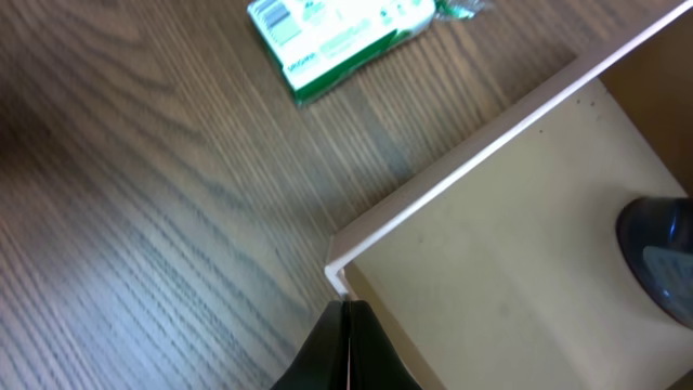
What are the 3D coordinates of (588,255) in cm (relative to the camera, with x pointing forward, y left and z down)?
(20.3, -14.3, 3.6)

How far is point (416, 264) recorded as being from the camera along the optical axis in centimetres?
20.0

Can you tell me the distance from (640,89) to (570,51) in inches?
1.74

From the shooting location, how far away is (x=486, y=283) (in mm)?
201

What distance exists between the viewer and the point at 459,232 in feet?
0.661

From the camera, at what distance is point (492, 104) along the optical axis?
0.677ft

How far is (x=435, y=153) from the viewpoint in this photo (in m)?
0.204

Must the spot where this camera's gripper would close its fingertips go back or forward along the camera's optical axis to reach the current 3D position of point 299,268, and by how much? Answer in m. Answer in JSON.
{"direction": "forward", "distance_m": 0.105}

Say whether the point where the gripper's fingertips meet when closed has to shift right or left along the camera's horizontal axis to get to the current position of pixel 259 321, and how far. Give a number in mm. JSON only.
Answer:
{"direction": "left", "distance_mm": 47}

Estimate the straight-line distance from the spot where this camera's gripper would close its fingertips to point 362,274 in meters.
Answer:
0.106

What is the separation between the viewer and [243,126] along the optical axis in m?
0.203

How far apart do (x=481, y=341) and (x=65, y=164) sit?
0.258 metres

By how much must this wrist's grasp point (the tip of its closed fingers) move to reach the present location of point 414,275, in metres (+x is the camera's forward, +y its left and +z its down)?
(0.105, -0.041, 0.012)

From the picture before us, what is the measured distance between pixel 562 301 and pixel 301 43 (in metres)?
0.204

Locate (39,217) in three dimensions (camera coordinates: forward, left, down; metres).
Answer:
(0.197, 0.172, 0.014)

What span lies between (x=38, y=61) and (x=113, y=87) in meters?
0.045

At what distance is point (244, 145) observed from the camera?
202 mm

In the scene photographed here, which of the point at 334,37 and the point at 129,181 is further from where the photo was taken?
the point at 129,181

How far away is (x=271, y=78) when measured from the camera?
0.204m

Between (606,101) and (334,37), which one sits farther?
(606,101)

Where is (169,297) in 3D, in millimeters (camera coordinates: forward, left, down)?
(197, 98, 59)

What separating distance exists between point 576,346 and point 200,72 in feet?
0.882

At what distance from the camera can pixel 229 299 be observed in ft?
0.650

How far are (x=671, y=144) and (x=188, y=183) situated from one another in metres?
0.270
